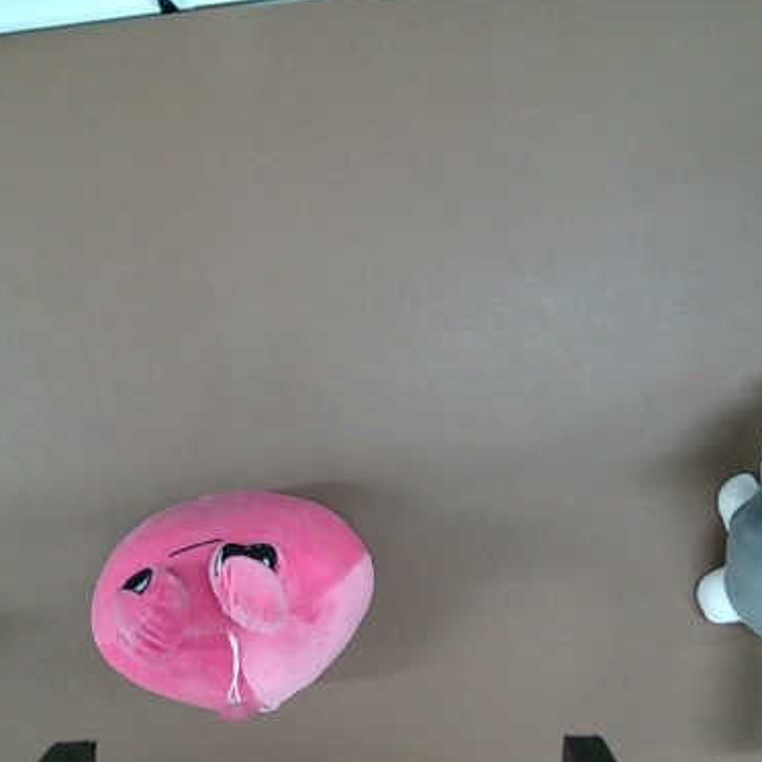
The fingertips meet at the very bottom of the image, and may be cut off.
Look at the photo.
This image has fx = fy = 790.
1. Determine whether the pink toy at (x=229, y=599) is within 0.59 metres of the end-effector fingertips.
Yes.
